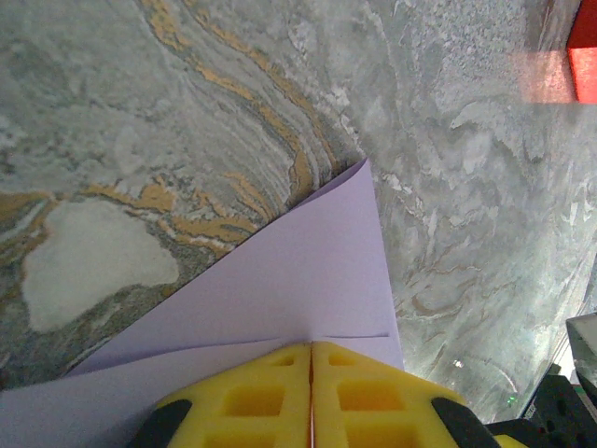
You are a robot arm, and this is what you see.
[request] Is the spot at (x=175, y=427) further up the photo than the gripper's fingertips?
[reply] No.
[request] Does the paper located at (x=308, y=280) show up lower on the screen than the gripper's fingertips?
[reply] No.
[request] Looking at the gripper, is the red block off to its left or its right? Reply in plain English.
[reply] Right, no doubt.
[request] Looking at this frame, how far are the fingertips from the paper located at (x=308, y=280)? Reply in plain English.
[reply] Estimated at 24 mm.
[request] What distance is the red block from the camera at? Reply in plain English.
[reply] It's roughly 182 mm from the lens.
